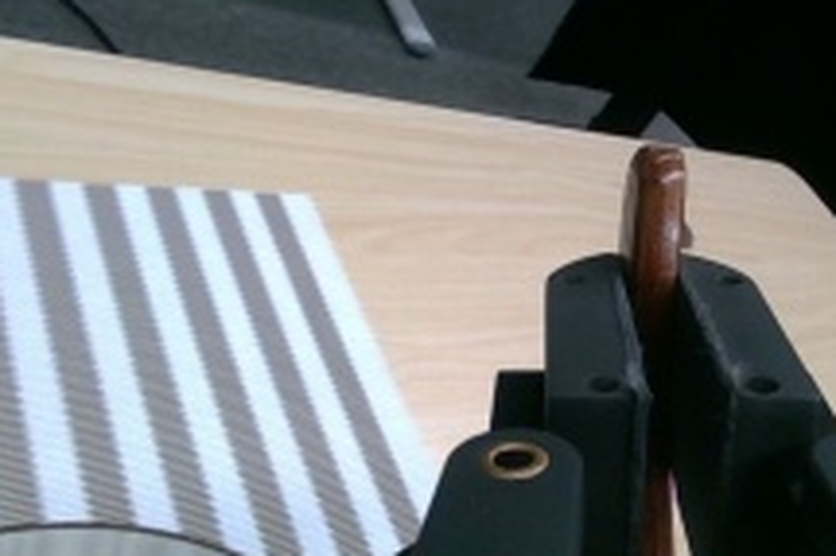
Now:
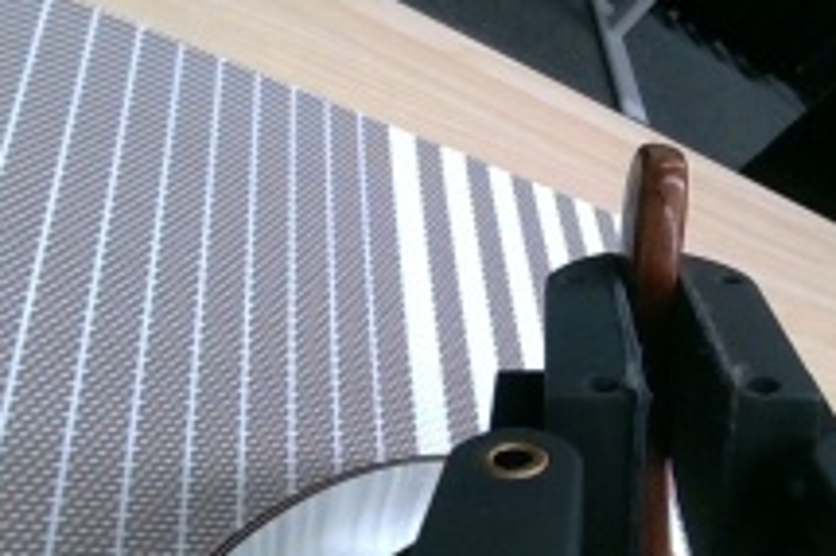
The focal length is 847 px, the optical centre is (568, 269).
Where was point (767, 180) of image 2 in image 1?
[562, 74]
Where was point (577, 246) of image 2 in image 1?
[180, 240]
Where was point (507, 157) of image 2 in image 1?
[78, 165]
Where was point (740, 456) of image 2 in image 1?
on the gripper
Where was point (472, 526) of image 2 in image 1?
on the gripper
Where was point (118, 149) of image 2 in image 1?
out of view
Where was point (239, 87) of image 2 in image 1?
out of view
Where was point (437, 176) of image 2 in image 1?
out of view
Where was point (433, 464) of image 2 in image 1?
out of view
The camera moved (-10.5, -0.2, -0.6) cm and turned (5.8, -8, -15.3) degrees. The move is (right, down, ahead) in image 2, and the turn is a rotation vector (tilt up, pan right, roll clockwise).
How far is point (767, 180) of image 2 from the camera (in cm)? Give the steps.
In image 1: (562, 74)
Lens distortion: small
Corrected for the turn = (562, 74) rotated by (-5.8, 8, 15.3) degrees = (719, 181)
Parallax in x = 719 - 767 = -48 px
Pixels from centre = 719 - 568 = 151 px
Depth = (focal length * move right - pixels from centre * move ahead) / parallax = (847 * (-10.5) - 151 * (-0.6)) / (-48) = (-8893.5 - (-90.6)) / (-48) = -8802.9 / (-48) = 183.4 cm
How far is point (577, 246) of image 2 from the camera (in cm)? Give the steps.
In image 1: (180, 240)
Lens distortion: small
Corrected for the turn = (180, 240) rotated by (-5.8, 8, 15.3) degrees = (324, 243)
Parallax in x = 324 - 577 = -253 px
Pixels from centre = 324 - 568 = -244 px
Depth = (focal length * move right - pixels from centre * move ahead) / parallax = (847 * (-10.5) - (-244) * (-0.6)) / (-253) = (-8893.5 - 146.4) / (-253) = -9039.9 / (-253) = 35.7 cm
